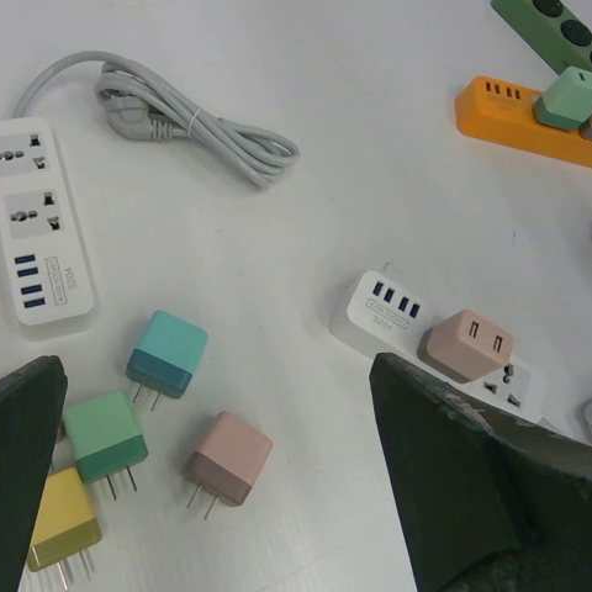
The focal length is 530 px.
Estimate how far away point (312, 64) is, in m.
0.51
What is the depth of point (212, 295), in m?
0.39
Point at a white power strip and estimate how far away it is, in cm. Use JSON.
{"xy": [43, 249], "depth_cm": 34.7}
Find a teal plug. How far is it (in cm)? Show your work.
Pixel: (576, 93)
Edges: (554, 82), (589, 117)
Size in pixels = √((589 - 554)² + (117 - 82)²) = 49 px
Actual size ≈ 4.6 cm
Distance from the camera = focal length · actual size / size in pixels = 530 · 4.6 / 49 = 49.8 cm
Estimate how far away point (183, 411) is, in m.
0.36
